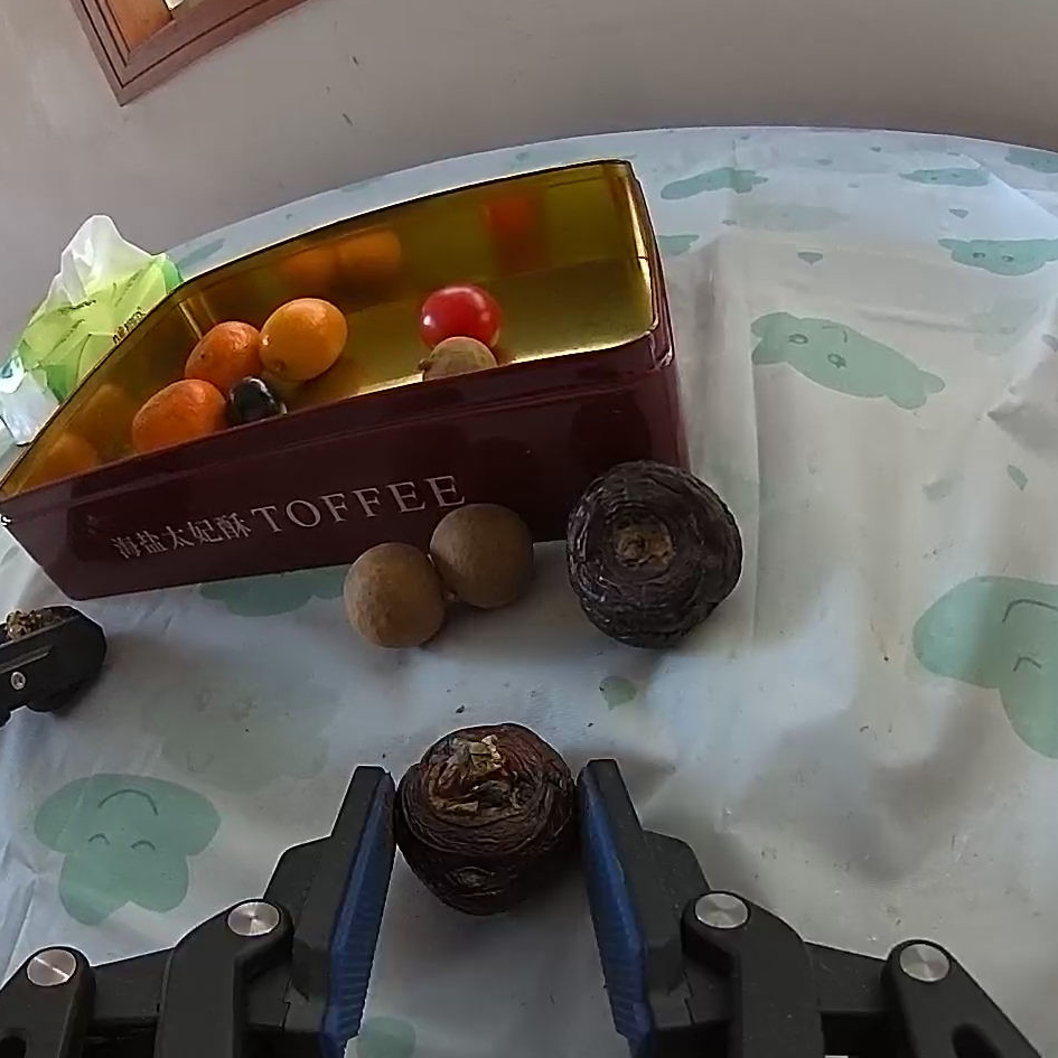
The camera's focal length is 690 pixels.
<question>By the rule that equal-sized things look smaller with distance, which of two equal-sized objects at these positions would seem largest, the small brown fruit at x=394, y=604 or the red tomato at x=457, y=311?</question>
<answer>the small brown fruit</answer>
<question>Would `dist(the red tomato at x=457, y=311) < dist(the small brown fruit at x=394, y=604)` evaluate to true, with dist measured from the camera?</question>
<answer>no</answer>
